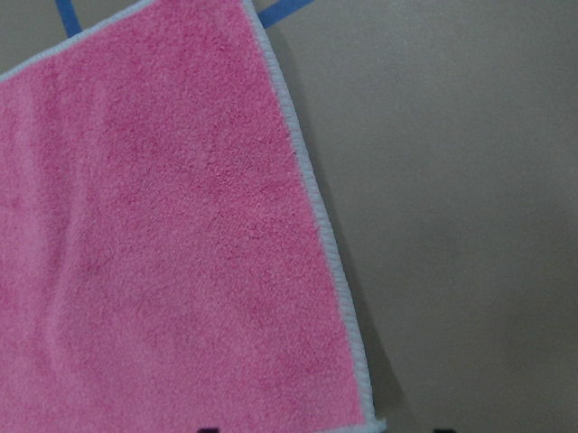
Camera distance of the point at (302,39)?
21.1 cm

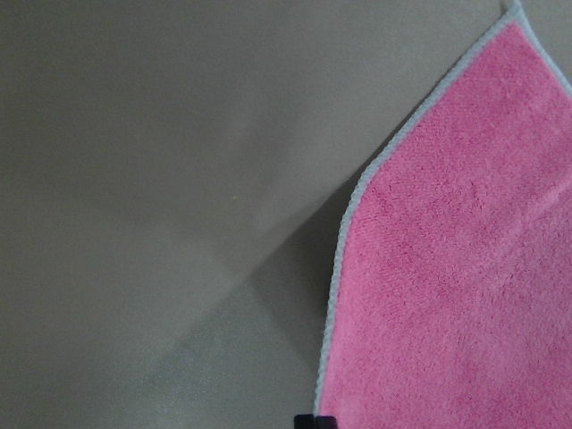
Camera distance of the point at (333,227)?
22.3 cm

